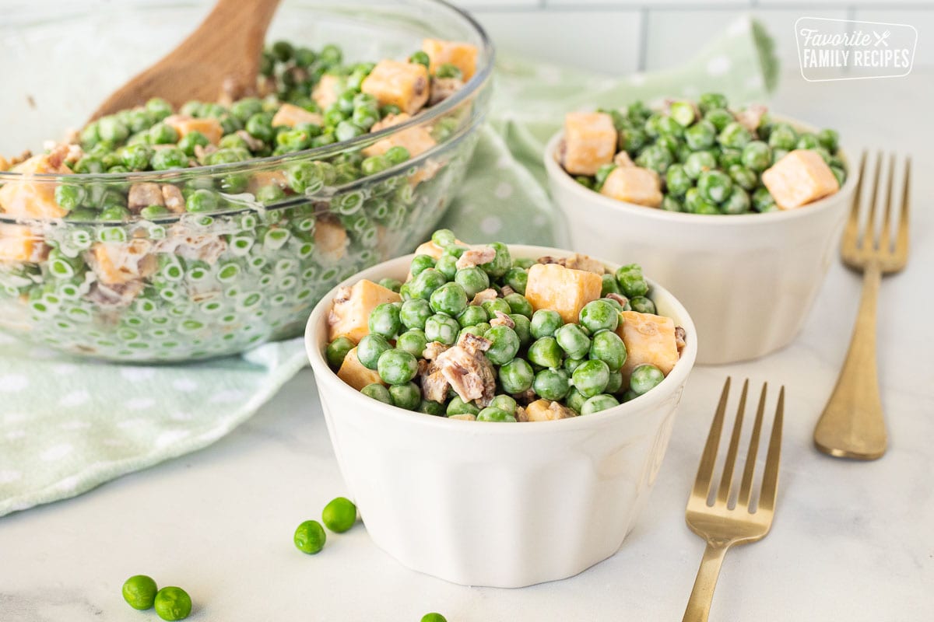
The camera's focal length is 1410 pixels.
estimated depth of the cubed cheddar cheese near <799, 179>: 461 millimetres
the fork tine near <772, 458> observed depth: 426 millimetres
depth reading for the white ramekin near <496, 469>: 372 millimetres
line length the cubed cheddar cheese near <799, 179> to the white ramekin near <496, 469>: 159 millimetres
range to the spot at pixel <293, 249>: 456 millimetres
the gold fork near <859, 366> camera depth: 477 millimetres
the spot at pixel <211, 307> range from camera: 459 millimetres
